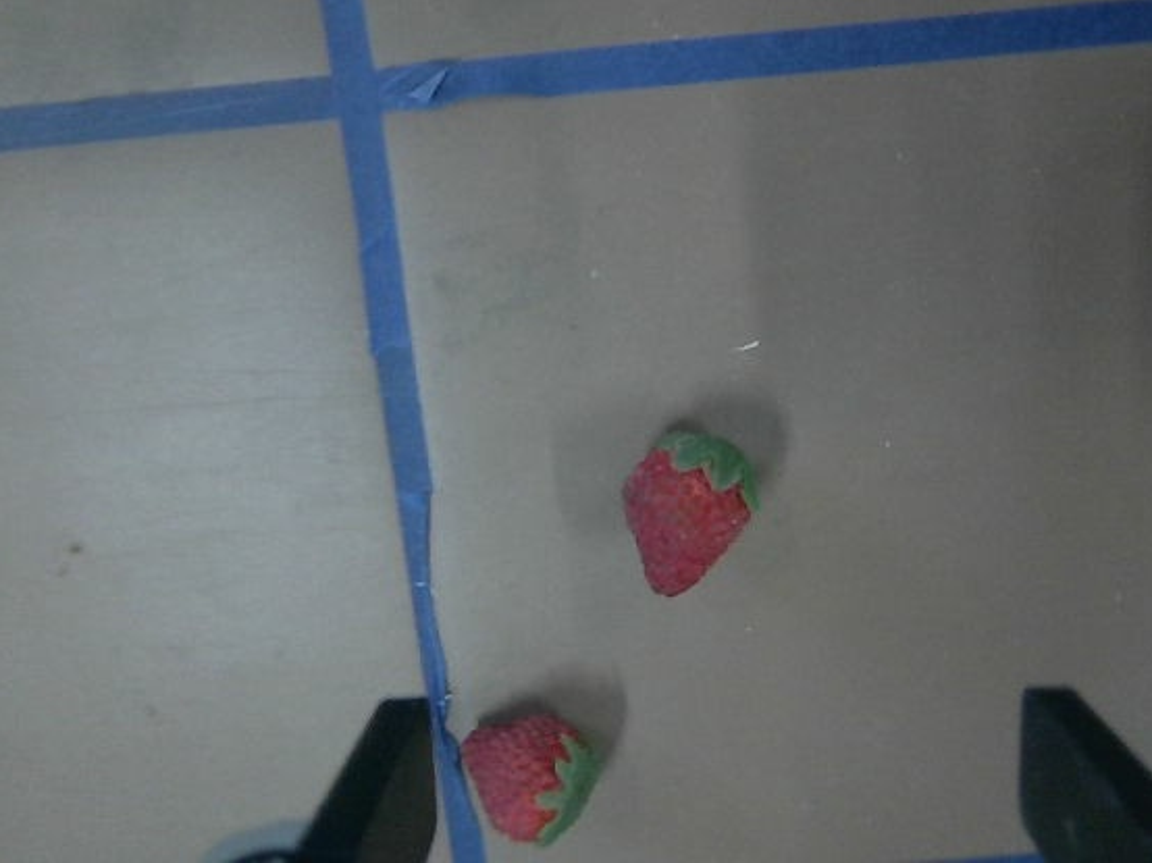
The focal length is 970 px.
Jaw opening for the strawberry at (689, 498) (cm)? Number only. 3.4
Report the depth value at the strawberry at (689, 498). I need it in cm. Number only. 22.6
